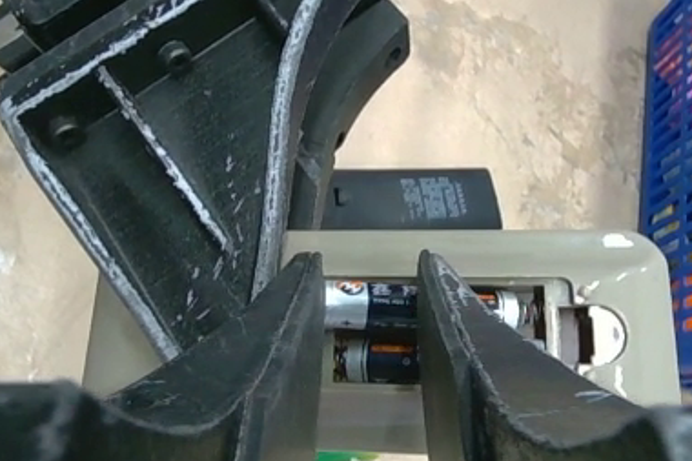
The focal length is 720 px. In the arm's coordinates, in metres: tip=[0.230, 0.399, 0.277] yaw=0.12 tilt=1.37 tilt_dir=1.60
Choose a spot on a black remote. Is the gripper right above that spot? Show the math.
Black remote: pixel (417, 195)
Going straight down, the gripper lands at: (360, 276)
Offset right in the image ≈ 0.132 m
Offset up in the image ≈ 0.148 m
Image right, in the arm's axes = (cos(yaw), sin(yaw)) = (cos(0.12), sin(0.12)) = (0.993, 0.120)
Image up, in the arm's axes = (-sin(yaw), cos(yaw)) = (-0.120, 0.993)
Move = offset right * image right + offset up * image up = 0.132 * (0.993, 0.120) + 0.148 * (-0.120, 0.993) = (0.113, 0.163) m
Target = tip + move = (0.230, 0.399) + (0.113, 0.163) = (0.343, 0.562) m
Distance to move = sqrt(0.113^2 + 0.163^2) = 0.198 m
Lined up (within 0.02 m)? 0.198 >= 0.02, so no
